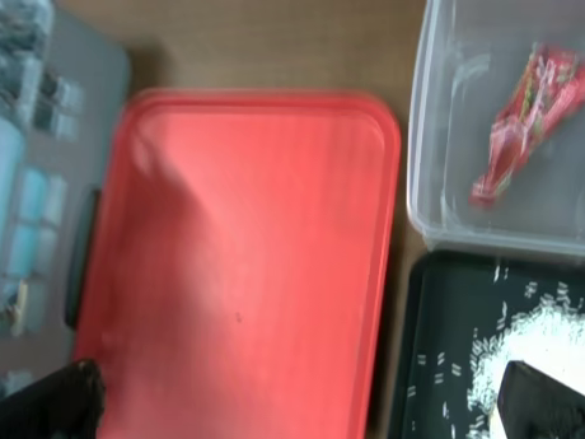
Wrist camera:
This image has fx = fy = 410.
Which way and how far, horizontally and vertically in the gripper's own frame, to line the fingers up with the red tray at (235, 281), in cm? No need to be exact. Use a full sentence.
The in-plane displacement from the gripper axis to the red tray at (235, 281) amounts to 6 cm left and 14 cm down.

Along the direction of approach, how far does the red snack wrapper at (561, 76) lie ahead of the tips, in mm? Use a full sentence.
Depth-wise, along the approach, the red snack wrapper at (561, 76) lies in front of the fingers by 265 mm.

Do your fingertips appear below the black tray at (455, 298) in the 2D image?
Yep.

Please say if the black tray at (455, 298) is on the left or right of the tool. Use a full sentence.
Relative to my fingers, the black tray at (455, 298) is on my right.

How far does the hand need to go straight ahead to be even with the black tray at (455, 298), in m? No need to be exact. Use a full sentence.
Looking down the gripper's axis, the fingertips are behind the black tray at (455, 298) by 0.21 m.

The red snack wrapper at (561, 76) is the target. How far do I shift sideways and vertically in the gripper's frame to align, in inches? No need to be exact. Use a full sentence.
In the gripper's frame, pointing the fingers straight at the red snack wrapper at (561, 76) calls for a shift of 8 in right and 2 in up.

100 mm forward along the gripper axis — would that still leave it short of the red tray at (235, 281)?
yep

